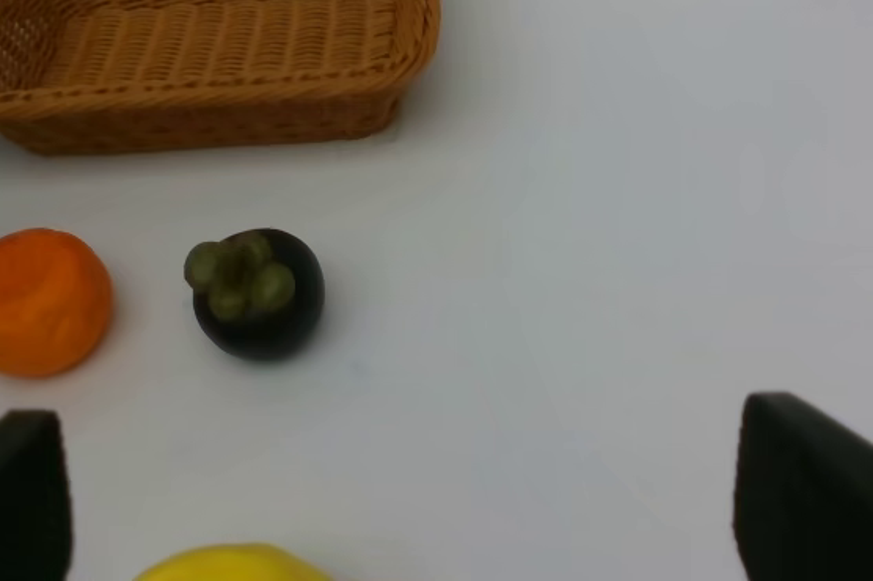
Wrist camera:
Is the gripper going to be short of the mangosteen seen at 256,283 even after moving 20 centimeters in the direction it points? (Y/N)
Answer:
Y
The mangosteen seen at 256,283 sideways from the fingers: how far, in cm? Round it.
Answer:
5 centimeters to the left
